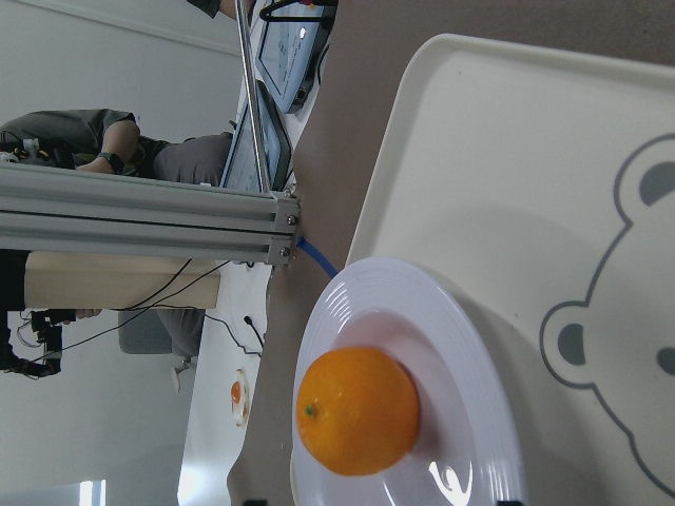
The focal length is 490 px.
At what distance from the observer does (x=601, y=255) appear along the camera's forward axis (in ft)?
0.61

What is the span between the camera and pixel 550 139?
21.2 centimetres

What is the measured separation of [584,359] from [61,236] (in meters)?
0.38

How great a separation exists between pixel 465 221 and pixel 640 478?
134mm

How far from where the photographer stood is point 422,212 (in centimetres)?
29.0

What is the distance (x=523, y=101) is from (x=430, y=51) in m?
0.08

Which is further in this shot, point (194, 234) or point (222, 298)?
point (222, 298)

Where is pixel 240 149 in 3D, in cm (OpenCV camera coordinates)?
(-18.1, -19.2, 91.2)

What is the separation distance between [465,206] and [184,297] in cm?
96.7

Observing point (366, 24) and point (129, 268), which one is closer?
point (366, 24)

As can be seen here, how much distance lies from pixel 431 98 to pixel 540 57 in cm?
8.3

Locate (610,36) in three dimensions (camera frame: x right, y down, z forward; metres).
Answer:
(0.108, -0.085, 0.192)

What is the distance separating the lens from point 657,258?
169mm

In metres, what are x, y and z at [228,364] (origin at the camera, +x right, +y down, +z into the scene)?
(-0.225, 0.233, 1.002)

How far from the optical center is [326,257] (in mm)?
401

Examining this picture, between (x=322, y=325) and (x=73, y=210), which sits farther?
(x=73, y=210)

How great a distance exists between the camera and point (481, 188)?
0.811 feet

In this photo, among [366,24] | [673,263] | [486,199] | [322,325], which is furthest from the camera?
[366,24]

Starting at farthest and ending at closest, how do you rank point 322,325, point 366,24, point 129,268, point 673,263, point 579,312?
point 129,268 → point 366,24 → point 322,325 → point 579,312 → point 673,263

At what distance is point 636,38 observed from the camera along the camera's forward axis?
0.18 meters

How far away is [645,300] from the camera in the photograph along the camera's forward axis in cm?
17.1

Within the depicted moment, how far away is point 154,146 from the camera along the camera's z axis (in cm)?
136.6

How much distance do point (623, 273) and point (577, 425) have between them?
6.3 centimetres
